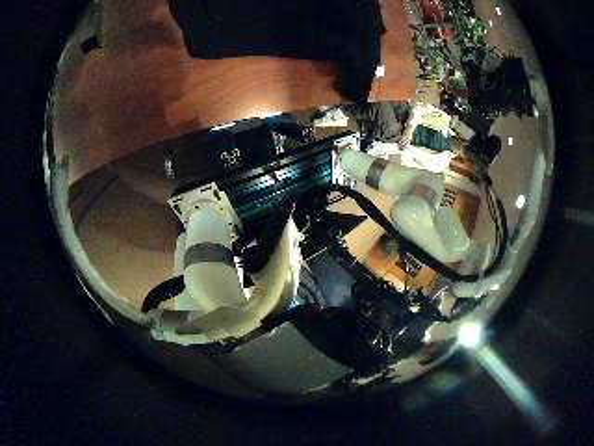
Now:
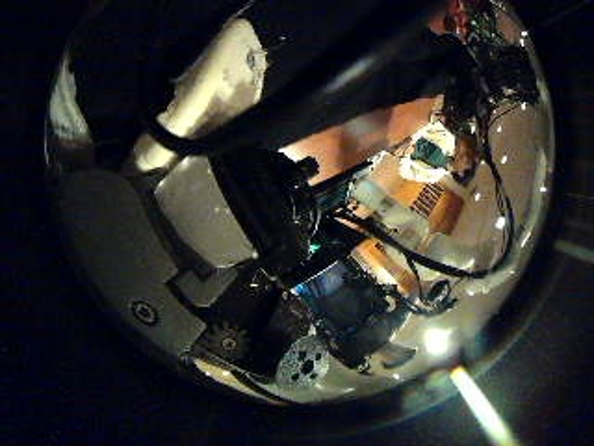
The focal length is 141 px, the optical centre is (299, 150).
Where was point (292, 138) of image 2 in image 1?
[230, 48]
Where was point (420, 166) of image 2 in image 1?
[423, 151]
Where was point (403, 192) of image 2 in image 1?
hidden
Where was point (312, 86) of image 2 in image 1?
moved
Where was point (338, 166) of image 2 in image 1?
[294, 98]
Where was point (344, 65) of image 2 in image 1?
moved
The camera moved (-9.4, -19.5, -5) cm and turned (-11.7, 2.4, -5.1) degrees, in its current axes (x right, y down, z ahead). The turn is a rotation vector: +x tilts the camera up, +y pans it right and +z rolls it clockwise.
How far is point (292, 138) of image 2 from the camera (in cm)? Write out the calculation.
Same point in image 1: (230, 48)
Lens distortion: too large to triangulate
Depth ≈ 19.0 cm
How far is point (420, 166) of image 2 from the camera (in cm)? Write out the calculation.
Same point in image 1: (423, 151)
Lens distortion: too large to triangulate
Depth ≈ 94.1 cm
